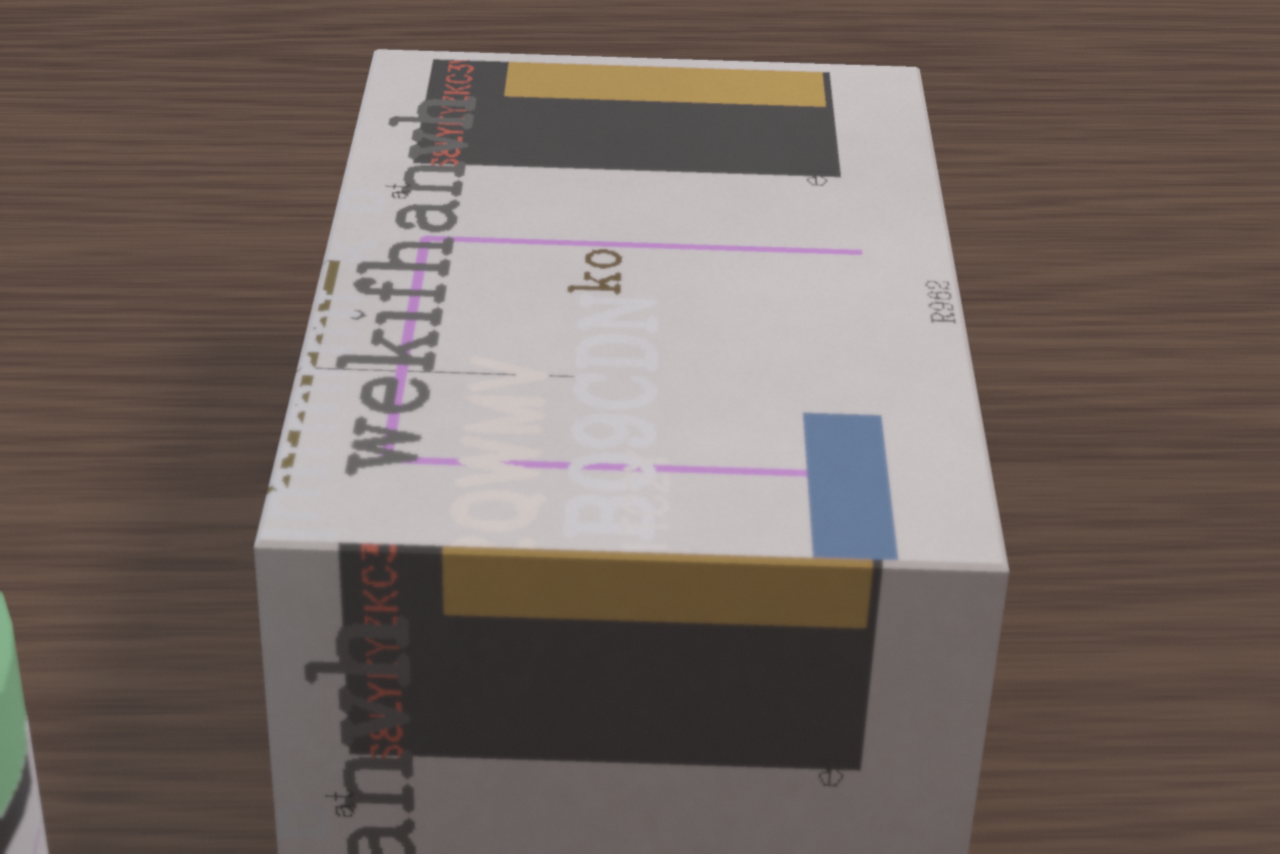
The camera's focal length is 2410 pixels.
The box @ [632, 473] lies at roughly 34.4cm from the camera.
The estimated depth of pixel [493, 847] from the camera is 36.0cm.
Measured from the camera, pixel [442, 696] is 34.3cm away.
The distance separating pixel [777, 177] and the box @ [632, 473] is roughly 9.2cm.
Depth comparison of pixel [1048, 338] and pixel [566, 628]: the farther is pixel [1048, 338].
